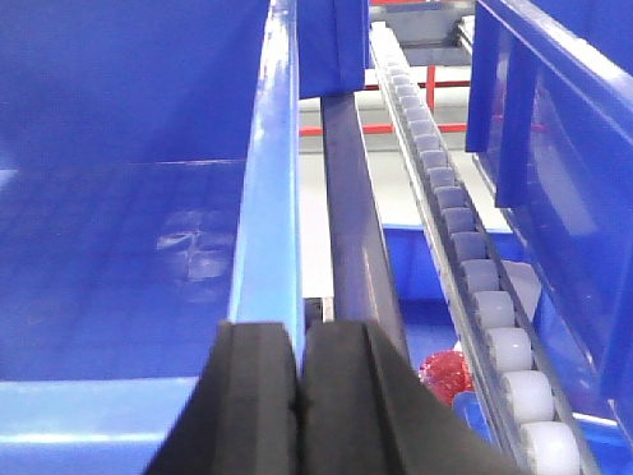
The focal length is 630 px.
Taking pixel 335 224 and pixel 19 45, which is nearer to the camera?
pixel 335 224

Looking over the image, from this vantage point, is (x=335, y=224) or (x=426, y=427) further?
(x=335, y=224)

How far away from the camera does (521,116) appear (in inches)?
17.95

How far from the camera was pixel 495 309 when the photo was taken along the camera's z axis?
0.44 metres

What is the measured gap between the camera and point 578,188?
0.38 meters

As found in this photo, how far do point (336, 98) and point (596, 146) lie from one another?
38.6cm

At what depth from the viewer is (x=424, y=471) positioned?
74 millimetres

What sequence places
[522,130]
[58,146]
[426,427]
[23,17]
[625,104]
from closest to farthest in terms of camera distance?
1. [426,427]
2. [625,104]
3. [522,130]
4. [23,17]
5. [58,146]

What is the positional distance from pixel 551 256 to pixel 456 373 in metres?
0.62

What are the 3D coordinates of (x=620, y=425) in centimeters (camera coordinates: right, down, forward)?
(15.7, 9.7, 34.4)

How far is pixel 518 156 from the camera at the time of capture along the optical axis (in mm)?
474

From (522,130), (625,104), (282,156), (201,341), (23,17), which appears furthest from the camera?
(23,17)

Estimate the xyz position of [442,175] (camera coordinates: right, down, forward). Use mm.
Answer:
(117, -58, 593)

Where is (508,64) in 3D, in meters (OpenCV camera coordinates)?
(0.138, -0.125, 0.457)

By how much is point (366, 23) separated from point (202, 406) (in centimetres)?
64.5

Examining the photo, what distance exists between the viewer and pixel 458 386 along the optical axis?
0.98 metres

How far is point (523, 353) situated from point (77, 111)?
0.43 metres

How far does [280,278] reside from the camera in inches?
7.04

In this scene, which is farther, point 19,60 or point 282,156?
point 19,60

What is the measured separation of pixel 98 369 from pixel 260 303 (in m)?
0.25

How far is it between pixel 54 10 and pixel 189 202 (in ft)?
0.65

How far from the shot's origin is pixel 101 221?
1.706 ft

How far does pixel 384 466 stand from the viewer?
80mm
